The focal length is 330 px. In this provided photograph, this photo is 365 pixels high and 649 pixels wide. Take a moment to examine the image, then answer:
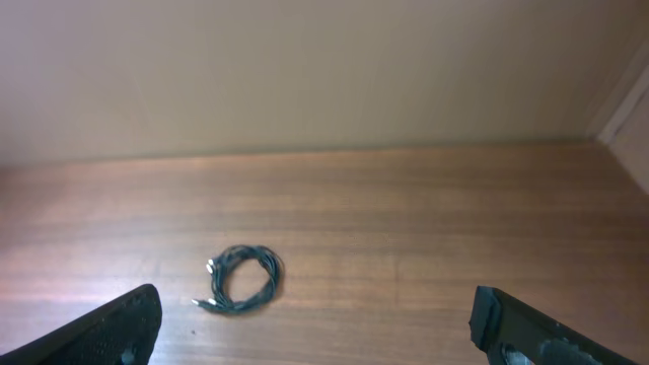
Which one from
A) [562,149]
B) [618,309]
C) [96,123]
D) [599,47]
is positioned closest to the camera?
[618,309]

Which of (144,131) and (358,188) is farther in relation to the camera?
(144,131)

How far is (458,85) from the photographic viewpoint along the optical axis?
671mm

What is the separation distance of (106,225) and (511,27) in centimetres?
89.3

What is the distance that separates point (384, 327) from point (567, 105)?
23.75 inches

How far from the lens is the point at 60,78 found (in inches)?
27.72

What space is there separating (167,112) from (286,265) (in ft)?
1.49

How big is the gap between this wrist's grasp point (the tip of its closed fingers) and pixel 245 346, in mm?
478

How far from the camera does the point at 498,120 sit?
0.73 meters

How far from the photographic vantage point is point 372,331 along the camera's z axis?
50.1cm

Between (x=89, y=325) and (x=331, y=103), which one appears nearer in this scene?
(x=89, y=325)

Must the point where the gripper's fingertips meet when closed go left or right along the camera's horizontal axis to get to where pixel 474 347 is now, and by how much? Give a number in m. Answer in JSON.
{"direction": "right", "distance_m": 0.221}

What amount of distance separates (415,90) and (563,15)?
0.27 m

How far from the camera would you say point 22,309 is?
0.59m

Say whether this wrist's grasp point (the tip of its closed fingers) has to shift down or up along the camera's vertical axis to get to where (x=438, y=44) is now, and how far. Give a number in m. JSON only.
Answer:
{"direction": "up", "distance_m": 0.293}

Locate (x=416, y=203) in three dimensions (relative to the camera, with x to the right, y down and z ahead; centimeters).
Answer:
(19.1, 4.3, 66.1)

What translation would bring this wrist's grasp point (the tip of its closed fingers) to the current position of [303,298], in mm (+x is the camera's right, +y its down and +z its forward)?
(-29, 160, 453)

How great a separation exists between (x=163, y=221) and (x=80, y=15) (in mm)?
419

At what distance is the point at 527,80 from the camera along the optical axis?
656 mm

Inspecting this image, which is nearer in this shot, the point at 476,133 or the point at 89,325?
the point at 89,325

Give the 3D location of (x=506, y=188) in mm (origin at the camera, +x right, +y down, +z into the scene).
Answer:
(377, 12, 665)

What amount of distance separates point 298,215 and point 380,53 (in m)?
0.36

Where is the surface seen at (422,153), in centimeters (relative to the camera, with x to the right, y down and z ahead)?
(23.4, -6.5, 76.0)

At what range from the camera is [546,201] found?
0.63 m

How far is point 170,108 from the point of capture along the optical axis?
74.8 centimetres

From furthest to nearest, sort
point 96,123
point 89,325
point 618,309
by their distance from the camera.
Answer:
point 96,123, point 618,309, point 89,325

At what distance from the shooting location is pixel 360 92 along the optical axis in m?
0.70
